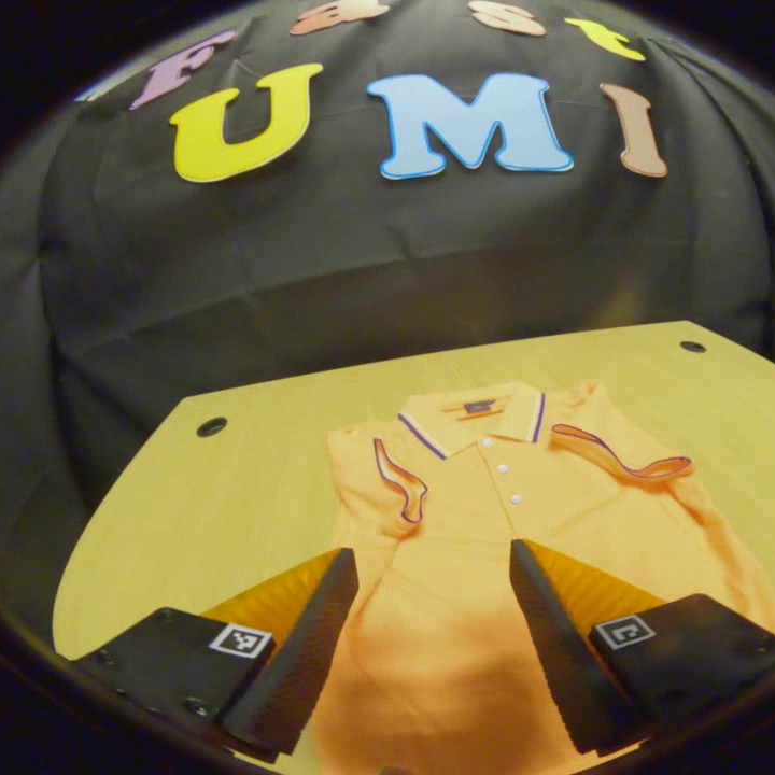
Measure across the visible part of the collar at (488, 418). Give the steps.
Physical size ≈ 15.7 cm
Opposite edges: (411, 429), (543, 411)
Apparent size = √((543 - 411)² + (429 - 411)²) = 133 px
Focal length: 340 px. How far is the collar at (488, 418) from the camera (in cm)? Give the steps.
Depth = focal length · physical size / apparent size = 340 · 15.7 / 133 = 40.1 cm
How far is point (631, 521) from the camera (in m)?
0.23
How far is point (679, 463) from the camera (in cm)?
24.0
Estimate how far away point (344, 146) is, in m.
0.45
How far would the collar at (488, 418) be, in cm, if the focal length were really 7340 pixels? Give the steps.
Depth = focal length · physical size / apparent size = 7340 · 15.7 / 133 = 866.5 cm
